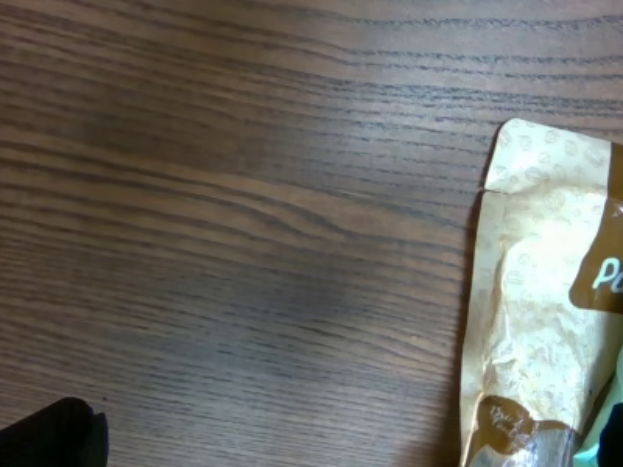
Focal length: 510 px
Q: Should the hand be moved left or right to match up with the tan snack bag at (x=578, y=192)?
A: right
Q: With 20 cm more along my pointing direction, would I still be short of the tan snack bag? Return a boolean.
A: false
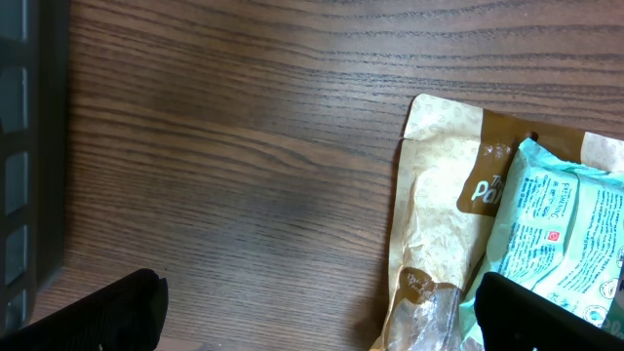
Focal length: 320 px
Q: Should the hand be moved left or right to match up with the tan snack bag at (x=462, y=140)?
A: right
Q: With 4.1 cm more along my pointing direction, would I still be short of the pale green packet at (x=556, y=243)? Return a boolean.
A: true
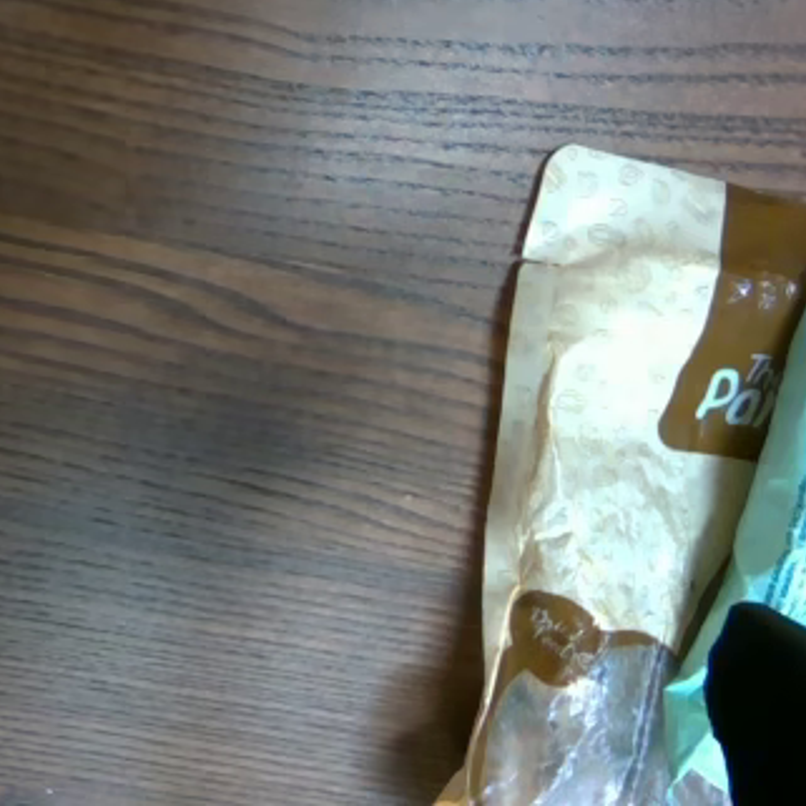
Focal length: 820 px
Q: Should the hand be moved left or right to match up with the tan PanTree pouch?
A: right
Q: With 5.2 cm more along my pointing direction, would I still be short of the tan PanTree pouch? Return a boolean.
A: true
